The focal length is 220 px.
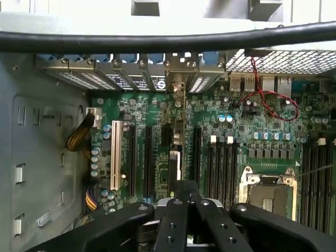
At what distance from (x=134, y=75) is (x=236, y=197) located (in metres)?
0.200

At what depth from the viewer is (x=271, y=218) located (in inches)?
3.80

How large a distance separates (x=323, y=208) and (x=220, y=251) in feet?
0.938

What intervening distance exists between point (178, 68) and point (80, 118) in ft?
0.498

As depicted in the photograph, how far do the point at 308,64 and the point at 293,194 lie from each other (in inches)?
6.66

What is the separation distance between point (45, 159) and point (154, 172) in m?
0.131

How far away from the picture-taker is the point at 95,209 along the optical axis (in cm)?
22.3

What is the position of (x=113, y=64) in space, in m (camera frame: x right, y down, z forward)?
(-0.042, -0.048, 0.171)

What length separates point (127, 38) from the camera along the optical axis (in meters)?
0.121

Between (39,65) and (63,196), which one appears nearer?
(39,65)

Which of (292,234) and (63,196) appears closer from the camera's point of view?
(292,234)

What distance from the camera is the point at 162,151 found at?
0.280 metres

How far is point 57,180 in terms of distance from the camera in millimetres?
212

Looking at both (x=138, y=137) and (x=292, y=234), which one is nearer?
(x=292, y=234)

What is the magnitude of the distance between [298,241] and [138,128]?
0.221 meters

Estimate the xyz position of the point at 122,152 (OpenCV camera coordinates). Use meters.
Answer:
(-0.058, 0.034, 0.278)

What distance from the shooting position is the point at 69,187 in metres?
0.238

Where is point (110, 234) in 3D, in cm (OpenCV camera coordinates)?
(-2.4, 4.5, 8.8)

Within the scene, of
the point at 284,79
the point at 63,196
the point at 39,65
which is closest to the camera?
the point at 39,65

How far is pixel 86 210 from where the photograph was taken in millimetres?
256

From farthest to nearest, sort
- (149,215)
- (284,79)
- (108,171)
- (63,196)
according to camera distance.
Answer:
(108,171), (284,79), (63,196), (149,215)

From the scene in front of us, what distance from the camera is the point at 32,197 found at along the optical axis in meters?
0.174

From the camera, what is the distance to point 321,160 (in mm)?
276
